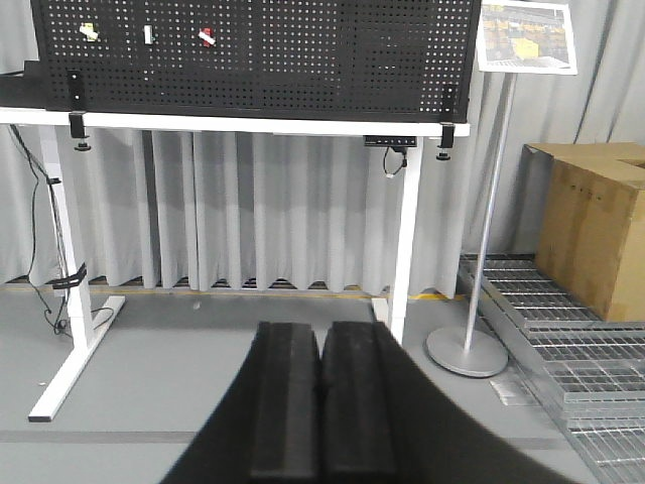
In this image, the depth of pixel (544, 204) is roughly 2.268 metres.
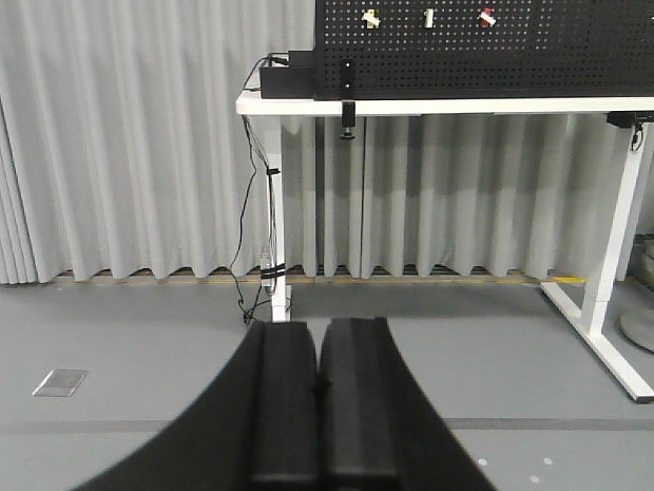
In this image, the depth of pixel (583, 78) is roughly 1.199 metres.
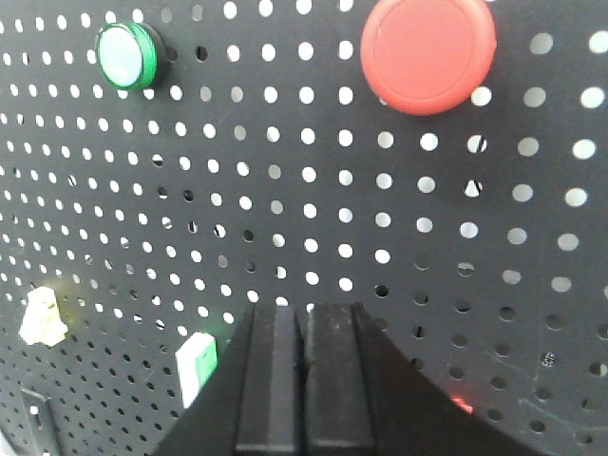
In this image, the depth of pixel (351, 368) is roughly 0.084 metres.
